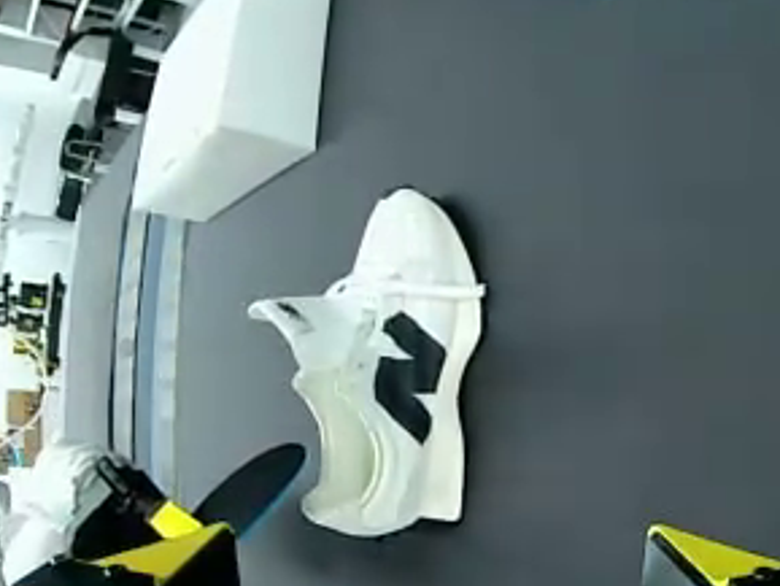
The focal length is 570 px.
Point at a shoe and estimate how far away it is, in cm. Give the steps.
Position in the image: (387, 341)
Endpoints: (296, 390), (475, 342)
Span in pixels = √((475 - 296)² + (390 - 342)²) = 185 px
Real span ≈ 14.7 cm
Depth = focal length × real span / span in pixels = 570 × 14.7 / 185 = 45.3 cm
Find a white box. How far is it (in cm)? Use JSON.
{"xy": [230, 117], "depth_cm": 59.2}
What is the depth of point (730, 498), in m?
0.307
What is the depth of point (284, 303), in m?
0.386
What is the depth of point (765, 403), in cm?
29.8
